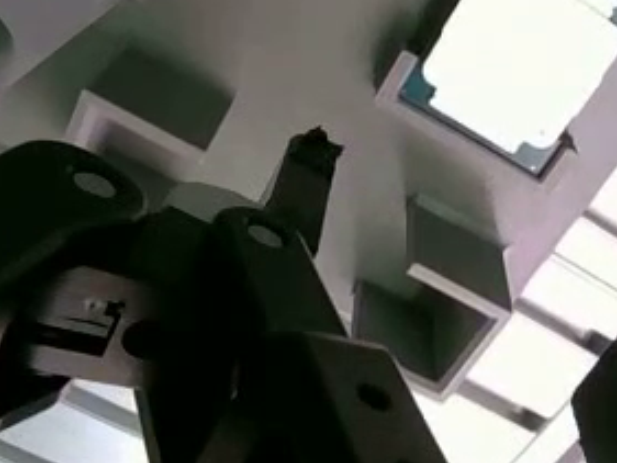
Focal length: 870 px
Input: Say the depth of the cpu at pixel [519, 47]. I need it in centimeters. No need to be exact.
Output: Approximately 23 centimeters.
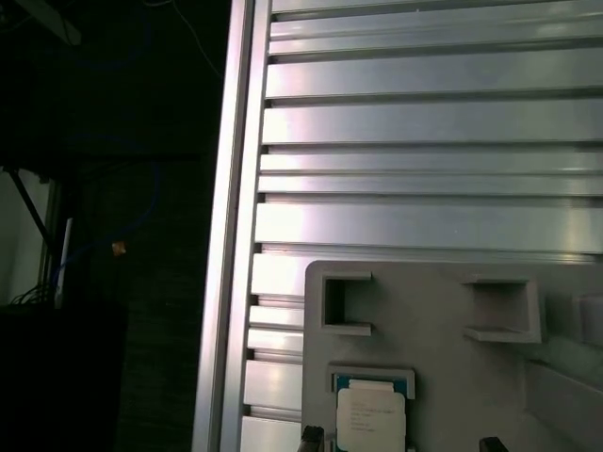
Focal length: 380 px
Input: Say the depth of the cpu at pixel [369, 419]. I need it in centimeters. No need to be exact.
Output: Approximately 25 centimeters.
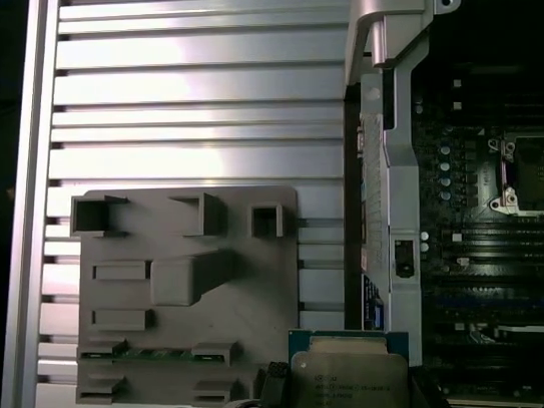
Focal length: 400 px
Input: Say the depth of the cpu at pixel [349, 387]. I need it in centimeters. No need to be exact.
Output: Approximately 14 centimeters.
